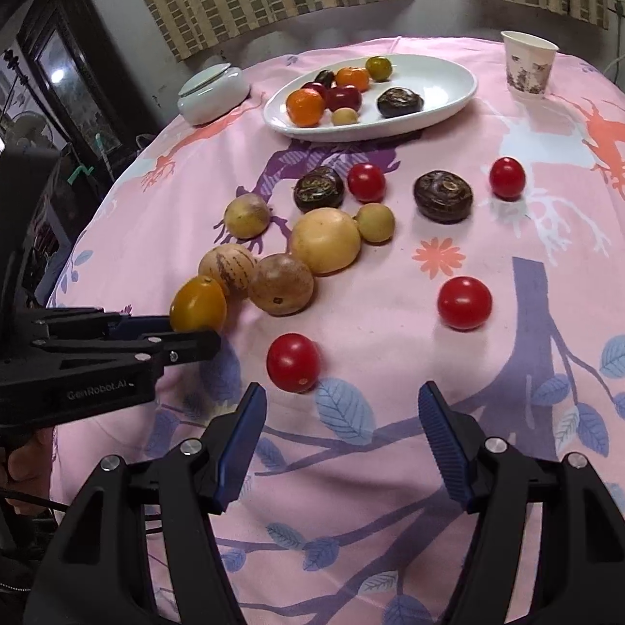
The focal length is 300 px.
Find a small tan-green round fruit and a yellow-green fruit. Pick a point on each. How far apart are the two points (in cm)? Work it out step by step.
Small tan-green round fruit: pixel (247, 215), depth ≈ 21.8 cm
Yellow-green fruit: pixel (376, 221), depth ≈ 18.8 cm
Offset across the image ≈ 9.9 cm
Depth offset = 21.8 − 18.8 = 3.0 cm
Distance = √(offset across the image² + depth offset²) = √(9.9² + 3.0²) = 10.3 cm
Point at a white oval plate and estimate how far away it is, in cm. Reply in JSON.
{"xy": [446, 86], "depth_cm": 27.4}
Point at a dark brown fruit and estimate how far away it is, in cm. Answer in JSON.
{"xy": [443, 195], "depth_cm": 18.3}
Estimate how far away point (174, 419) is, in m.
0.17
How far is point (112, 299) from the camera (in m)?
0.26
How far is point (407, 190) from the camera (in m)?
0.22
